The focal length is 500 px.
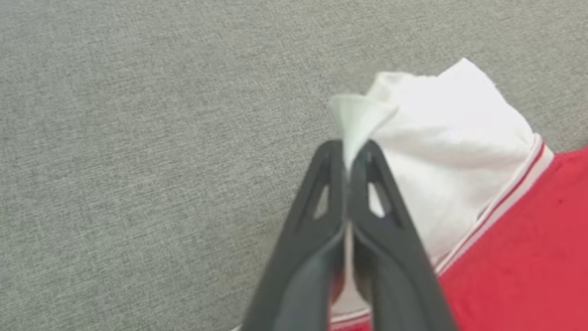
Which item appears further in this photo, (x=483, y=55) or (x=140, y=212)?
(x=483, y=55)

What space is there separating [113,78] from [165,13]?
5.2 cm

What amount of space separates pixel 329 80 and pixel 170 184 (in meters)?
0.096

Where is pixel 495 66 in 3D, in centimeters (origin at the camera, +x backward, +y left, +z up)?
(-27.5, -11.7, 5.7)

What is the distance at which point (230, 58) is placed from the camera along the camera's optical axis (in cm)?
25.4

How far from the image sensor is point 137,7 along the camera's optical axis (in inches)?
10.53

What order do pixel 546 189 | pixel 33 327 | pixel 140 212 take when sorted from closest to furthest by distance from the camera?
pixel 33 327 → pixel 140 212 → pixel 546 189

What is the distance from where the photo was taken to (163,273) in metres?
0.198

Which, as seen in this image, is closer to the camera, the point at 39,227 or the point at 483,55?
the point at 39,227

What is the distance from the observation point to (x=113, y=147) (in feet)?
0.722

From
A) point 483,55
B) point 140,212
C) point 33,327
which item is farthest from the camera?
point 483,55

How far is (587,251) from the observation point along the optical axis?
0.731 feet

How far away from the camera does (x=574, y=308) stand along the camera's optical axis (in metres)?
0.209

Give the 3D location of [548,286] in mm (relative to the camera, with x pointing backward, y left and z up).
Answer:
(-213, -112, -53)

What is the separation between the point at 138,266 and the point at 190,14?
0.141m

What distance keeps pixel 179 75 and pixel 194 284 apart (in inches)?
4.06

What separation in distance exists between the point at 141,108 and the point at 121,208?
0.051 metres

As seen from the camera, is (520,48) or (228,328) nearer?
(228,328)

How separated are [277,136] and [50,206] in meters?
0.099

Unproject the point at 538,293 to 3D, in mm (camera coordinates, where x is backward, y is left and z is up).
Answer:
(-211, -106, -56)

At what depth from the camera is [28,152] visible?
8.46 inches

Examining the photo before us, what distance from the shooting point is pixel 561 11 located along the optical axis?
0.310 meters

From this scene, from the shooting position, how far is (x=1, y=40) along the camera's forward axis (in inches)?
9.69
